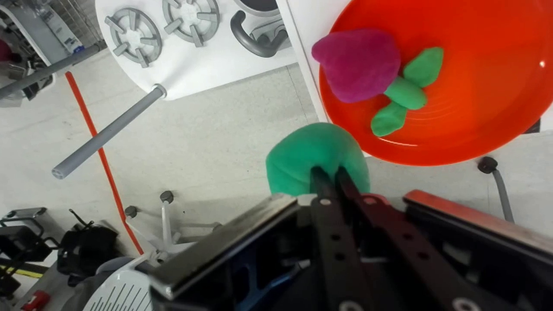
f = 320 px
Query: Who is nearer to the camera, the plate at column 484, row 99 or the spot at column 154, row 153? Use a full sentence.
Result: Comparing the plate at column 484, row 99 and the spot at column 154, row 153, the smaller distance from the camera belongs to the plate at column 484, row 99.
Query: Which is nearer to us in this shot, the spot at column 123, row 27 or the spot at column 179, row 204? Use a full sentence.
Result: Looking at the spot at column 123, row 27 and the spot at column 179, row 204, what sits nearer the lens is the spot at column 123, row 27.
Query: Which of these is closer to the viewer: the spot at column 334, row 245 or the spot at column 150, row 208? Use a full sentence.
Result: Depth-wise, of the spot at column 334, row 245 and the spot at column 150, row 208, the nearer is the spot at column 334, row 245.
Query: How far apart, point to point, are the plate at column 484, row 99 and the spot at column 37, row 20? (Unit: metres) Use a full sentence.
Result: A string stretched from the plate at column 484, row 99 to the spot at column 37, row 20 would measure 1.405 m.
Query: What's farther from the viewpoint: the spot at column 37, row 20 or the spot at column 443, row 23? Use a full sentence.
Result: Of the pair the spot at column 37, row 20 and the spot at column 443, row 23, the one farther out is the spot at column 37, row 20.
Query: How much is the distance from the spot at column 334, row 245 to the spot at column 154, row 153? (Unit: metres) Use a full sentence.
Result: The actual distance between the spot at column 334, row 245 and the spot at column 154, row 153 is close to 1.655 m.
